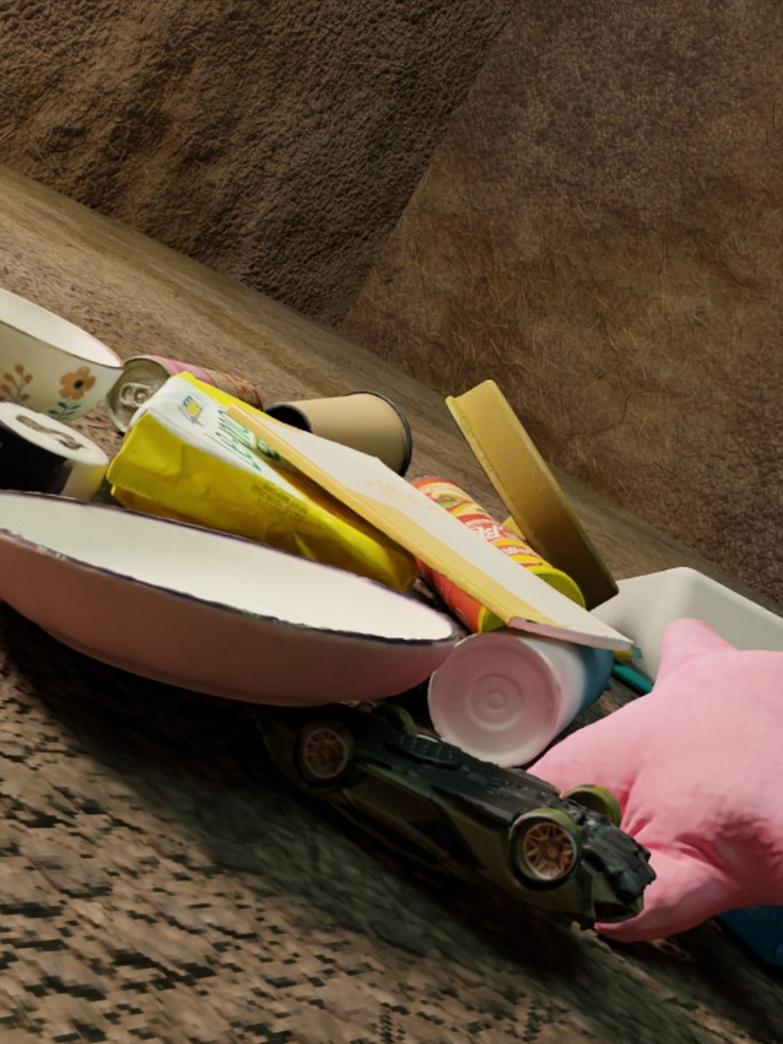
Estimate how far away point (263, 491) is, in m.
0.70
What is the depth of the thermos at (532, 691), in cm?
71.6
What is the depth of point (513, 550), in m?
0.89
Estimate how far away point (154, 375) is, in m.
0.91
